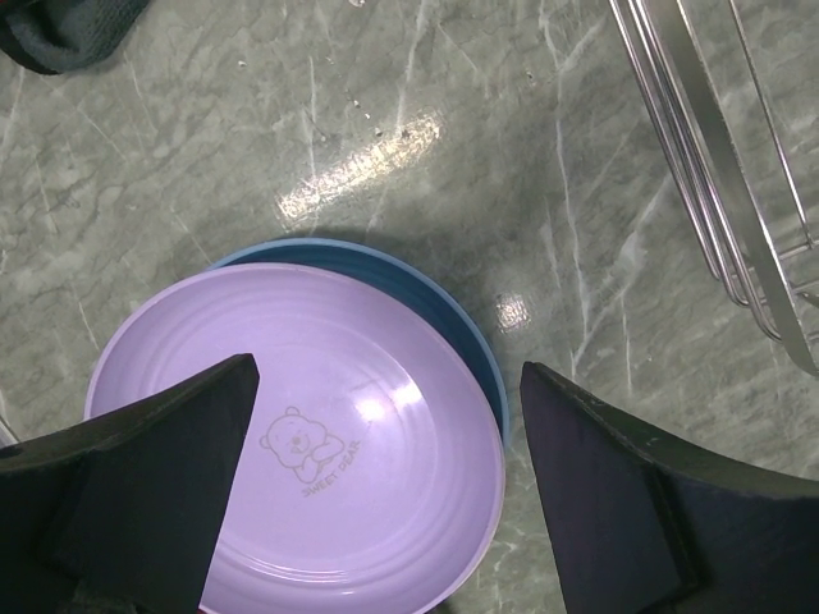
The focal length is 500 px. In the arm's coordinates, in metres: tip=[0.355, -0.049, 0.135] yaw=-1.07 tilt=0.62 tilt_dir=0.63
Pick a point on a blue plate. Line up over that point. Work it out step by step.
Blue plate: pixel (367, 265)
Spot straight below the gripper: (409, 313)
Gap right in the picture ≈ -0.023 m
Gap up in the picture ≈ 0.014 m
Picture right, in the arm's axes = (cos(yaw), sin(yaw)) = (cos(-1.07), sin(-1.07)) = (0.480, -0.877)
Picture up, in the arm's axes = (-sin(yaw), cos(yaw)) = (0.877, 0.480)
Move = gap right × picture right + gap up × picture up = -0.023 × (0.480, -0.877) + 0.014 × (0.877, 0.480) = (0.001, 0.027) m
Target = tip + move = (0.355, -0.049) + (0.001, 0.027) = (0.356, -0.022) m
Length of the move = √(0.001² + 0.027²) = 0.027 m
Lined up to begin with (within 0.02 m)? 0.027 ≥ 0.02, so no
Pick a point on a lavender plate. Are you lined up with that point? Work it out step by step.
Lavender plate: pixel (367, 491)
Spot straight below the gripper: (409, 313)
Gap right in the picture ≈ -0.023 m
Gap up in the picture ≈ -0.102 m
Picture right, in the arm's axes = (cos(yaw), sin(yaw)) = (cos(-1.07), sin(-1.07)) = (0.480, -0.877)
Picture up, in the arm's axes = (-sin(yaw), cos(yaw)) = (0.877, 0.480)
Move = gap right × picture right + gap up × picture up = -0.023 × (0.480, -0.877) + (-0.102) × (0.877, 0.480) = (-0.100, -0.029) m
Target = tip + move = (0.355, -0.049) + (-0.100, -0.029) = (0.255, -0.078) m
Length of the move = √((-0.100)² + (-0.029)²) = 0.104 m
Lined up (within 0.02 m)? 0.104 ≥ 0.02, so no
